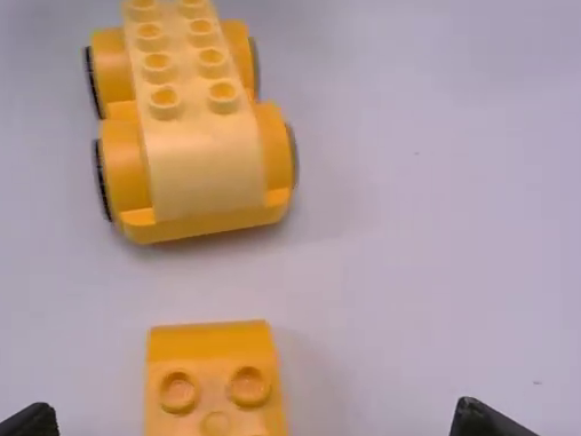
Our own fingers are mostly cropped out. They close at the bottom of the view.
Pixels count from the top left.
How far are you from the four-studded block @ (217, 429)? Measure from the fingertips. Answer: 0.3 in
